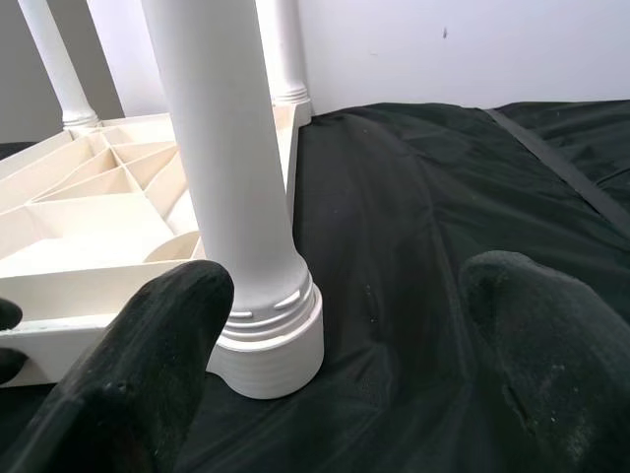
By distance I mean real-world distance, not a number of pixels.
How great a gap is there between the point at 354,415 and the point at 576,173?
31.0 cm

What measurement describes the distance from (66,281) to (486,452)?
186mm

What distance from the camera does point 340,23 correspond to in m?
0.52

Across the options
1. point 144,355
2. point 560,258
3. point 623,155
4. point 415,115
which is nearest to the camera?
point 144,355

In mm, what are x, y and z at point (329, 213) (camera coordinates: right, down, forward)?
(12, -14, 323)

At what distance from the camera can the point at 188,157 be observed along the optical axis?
141 mm

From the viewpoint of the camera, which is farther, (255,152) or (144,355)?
(255,152)

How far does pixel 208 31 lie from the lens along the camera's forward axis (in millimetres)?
126

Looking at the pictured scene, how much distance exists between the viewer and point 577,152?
38.7cm

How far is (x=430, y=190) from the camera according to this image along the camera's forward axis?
0.34 m

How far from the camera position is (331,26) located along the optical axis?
52.2 centimetres

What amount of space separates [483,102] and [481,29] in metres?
0.09

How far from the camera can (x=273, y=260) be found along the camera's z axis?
0.526 ft

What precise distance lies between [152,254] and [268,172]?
0.11 m

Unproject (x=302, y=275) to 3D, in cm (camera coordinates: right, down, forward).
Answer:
(-0.5, 1.9, 17.2)

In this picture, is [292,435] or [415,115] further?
[415,115]

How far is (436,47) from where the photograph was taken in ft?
1.66

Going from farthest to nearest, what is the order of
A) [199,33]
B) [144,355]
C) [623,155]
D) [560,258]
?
[623,155], [560,258], [199,33], [144,355]

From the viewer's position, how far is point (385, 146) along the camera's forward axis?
1.473 ft

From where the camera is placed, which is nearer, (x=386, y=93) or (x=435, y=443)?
(x=435, y=443)

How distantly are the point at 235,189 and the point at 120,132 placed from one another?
52.2cm

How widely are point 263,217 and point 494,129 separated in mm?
417

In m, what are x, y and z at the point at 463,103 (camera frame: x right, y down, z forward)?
(0.197, -0.169, 0.526)
